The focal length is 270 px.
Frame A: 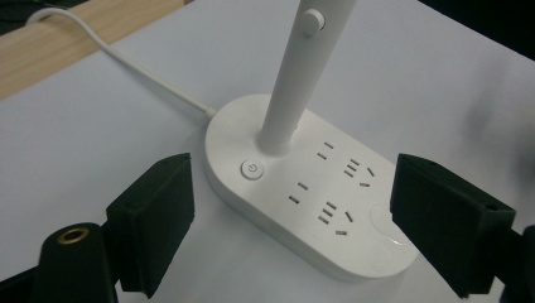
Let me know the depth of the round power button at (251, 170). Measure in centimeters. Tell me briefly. 19.3cm.
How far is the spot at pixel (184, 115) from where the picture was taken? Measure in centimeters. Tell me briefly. About 24.3cm from the camera.
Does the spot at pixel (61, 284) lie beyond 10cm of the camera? No.
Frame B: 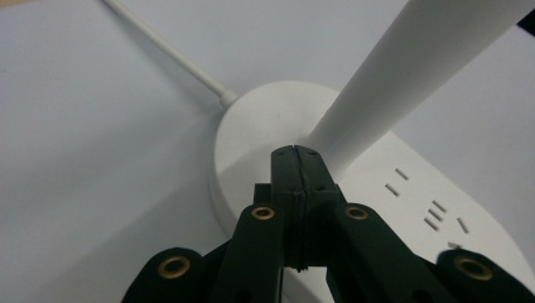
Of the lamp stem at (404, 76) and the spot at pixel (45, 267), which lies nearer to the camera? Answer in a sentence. It looks like the lamp stem at (404, 76) is nearer.
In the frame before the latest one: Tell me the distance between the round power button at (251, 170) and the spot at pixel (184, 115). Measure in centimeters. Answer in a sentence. It comes to 9.2cm.
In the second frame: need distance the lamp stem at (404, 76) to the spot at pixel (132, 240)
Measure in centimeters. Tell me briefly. About 12.5cm apart.
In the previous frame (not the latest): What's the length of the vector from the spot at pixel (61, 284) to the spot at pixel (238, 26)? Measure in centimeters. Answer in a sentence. It's about 32.0cm.
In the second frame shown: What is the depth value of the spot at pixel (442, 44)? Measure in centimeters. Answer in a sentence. Its depth is about 6.3cm.
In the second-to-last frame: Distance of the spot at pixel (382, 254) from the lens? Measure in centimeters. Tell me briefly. Looks like 18.1cm.
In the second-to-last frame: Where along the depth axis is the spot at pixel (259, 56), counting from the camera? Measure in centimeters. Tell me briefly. Roughly 30.0cm from the viewpoint.
